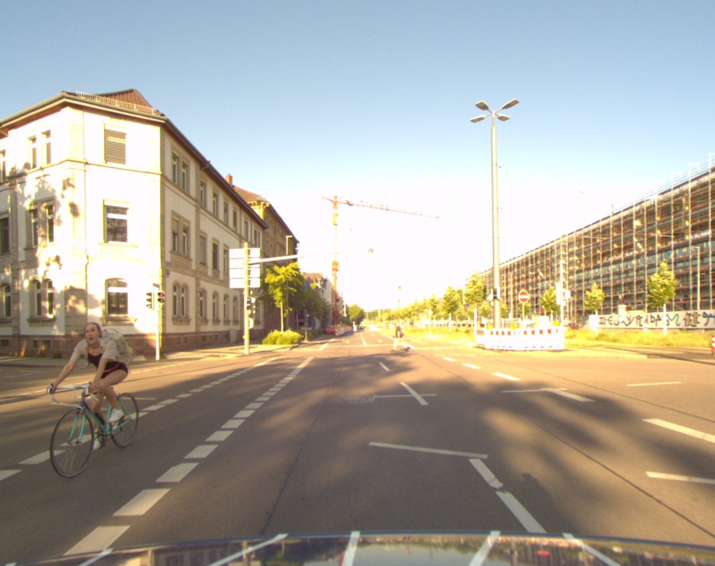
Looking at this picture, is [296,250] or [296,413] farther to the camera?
[296,250]

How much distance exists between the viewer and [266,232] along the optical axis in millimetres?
46206

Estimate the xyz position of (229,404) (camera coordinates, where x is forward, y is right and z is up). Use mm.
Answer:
(8288, -2656, -2532)

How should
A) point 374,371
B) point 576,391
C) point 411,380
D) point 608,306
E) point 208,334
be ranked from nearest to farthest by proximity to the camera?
point 576,391, point 411,380, point 374,371, point 208,334, point 608,306

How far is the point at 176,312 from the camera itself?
23.5 meters

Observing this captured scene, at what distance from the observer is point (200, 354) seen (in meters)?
21.7

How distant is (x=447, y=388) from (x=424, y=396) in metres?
1.12

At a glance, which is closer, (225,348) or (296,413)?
(296,413)

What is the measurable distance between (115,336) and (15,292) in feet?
19.6

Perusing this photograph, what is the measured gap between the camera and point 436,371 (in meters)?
13.3

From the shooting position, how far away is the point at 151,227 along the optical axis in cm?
2130

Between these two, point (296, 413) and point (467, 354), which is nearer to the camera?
point (296, 413)

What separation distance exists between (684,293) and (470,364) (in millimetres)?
59890

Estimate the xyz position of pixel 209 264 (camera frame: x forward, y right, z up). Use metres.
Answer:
(28.98, -10.29, 1.19)

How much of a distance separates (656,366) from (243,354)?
18.6 meters

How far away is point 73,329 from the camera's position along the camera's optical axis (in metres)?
19.2

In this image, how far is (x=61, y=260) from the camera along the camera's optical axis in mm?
19818

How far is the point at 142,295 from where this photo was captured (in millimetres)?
20854

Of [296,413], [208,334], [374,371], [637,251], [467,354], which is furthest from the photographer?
[637,251]

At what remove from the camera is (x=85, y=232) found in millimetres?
19884

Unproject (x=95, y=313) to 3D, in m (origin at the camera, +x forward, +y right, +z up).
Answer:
(19.76, -12.63, -1.52)

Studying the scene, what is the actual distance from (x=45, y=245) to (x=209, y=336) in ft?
34.9

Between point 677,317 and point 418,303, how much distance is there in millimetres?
32299
